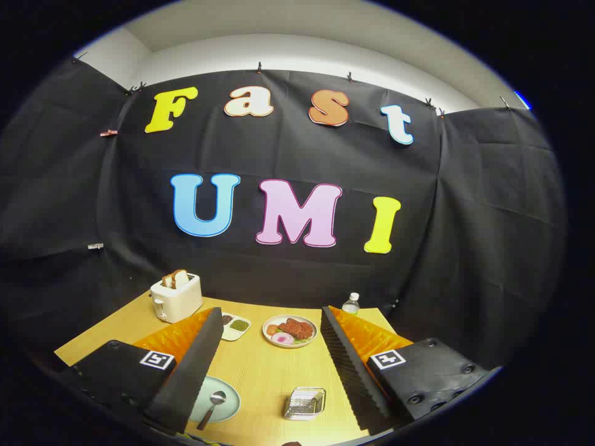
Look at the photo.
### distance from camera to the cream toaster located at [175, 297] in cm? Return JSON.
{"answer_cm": 58.0}

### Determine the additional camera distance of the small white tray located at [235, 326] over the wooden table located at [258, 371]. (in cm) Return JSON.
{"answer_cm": 21.9}

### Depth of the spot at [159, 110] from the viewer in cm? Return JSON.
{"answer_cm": 71.9}

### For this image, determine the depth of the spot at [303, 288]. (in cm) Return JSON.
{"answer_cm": 92.1}

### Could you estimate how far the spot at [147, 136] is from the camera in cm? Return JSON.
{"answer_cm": 73.7}

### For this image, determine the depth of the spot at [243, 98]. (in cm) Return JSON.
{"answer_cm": 76.5}

